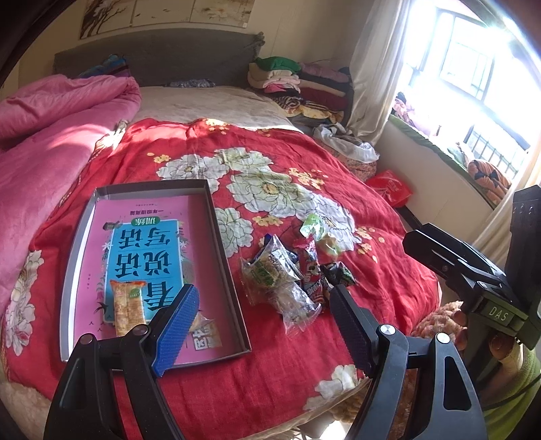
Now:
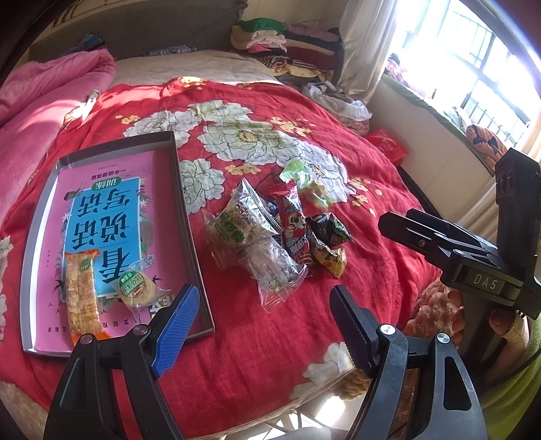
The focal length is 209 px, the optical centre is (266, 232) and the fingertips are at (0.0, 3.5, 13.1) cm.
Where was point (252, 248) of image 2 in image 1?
[279, 290]
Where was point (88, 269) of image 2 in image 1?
[137, 298]
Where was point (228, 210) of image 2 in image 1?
[261, 259]
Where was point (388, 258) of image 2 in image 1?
[386, 298]
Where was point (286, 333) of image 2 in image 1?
[303, 356]
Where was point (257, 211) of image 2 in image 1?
[284, 261]
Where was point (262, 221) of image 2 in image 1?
[288, 269]
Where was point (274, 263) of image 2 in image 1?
[297, 302]
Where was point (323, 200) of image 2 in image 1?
[334, 250]
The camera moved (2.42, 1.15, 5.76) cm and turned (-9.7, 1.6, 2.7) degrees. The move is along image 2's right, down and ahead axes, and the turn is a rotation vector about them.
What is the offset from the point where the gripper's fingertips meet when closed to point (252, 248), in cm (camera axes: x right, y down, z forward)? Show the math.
In image 1: (279, 290)
Lens distortion: small
Without the rotation = (279, 290) rotated by (9.7, -1.6, -2.7) degrees = (275, 253)
Parallax in x = 275 - 252 = 23 px
Pixels from centre = 275 - 266 = 9 px
Depth = (focal length * move right - pixels from centre * move ahead) / parallax = (209 * 2.42 - 9 * 5.76) / 23 = (505.78 - 51.84) / 23 = 453.94 / 23 = 19.7 cm
Right of the camera = (x - centre x) * depth / focal length = (252 - 266) * 19.7 / 209 = -1.3 cm
Down from the camera = (y - centre y) * depth / focal length = (248 - 232) * 19.7 / 209 = 1.5 cm
From the fingertips = (right, down, depth) - fingertips = (-1.3, 1.5, 19.7) - (0.0, 3.5, 13.1) = (-1.3, -2.0, 6.6) cm
Between the fingers? no
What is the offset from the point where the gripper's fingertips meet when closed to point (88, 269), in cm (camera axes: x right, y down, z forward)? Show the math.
In image 1: (137, 298)
Lens distortion: too large to triangulate
Depth ~ 14.6 cm
Right of the camera ~ -17.3 cm
Down from the camera ~ 3.7 cm
From the fingertips = (right, down, depth) - fingertips = (-17.3, 3.7, 14.6) - (0.0, 3.5, 13.1) = (-17.3, 0.2, 1.5) cm
Between the fingers? no
